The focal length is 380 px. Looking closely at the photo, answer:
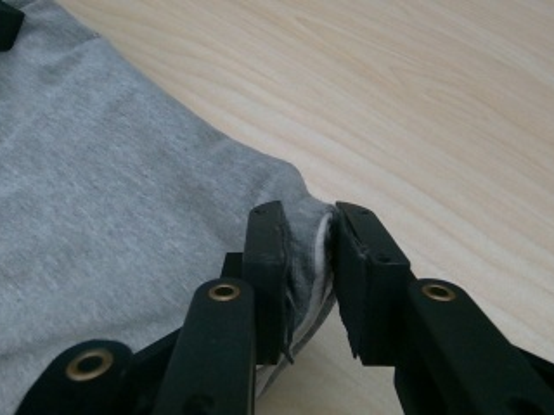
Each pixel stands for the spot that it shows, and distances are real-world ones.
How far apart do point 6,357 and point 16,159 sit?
0.316 feet

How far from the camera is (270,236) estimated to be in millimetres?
85

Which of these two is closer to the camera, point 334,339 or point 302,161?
point 334,339

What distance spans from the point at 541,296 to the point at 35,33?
0.267 m

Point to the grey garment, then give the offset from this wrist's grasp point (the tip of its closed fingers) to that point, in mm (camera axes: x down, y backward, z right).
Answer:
(64, 215), offset (-3, -63, -108)

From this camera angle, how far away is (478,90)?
219mm

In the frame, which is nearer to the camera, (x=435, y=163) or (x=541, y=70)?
(x=435, y=163)

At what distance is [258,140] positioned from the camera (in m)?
0.200

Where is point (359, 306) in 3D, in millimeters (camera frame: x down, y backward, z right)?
(21, -78, 17)

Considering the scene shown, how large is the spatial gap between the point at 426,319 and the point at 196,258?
0.119 m

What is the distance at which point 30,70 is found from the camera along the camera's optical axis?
0.628ft

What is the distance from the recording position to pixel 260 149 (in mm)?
198

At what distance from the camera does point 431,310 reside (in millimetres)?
66

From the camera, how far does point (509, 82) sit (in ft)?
0.729

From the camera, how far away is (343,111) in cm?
21.0

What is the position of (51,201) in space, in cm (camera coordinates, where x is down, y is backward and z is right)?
(-0.3, -17.8, -10.8)

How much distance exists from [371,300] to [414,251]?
105mm

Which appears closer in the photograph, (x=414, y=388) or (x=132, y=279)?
(x=414, y=388)
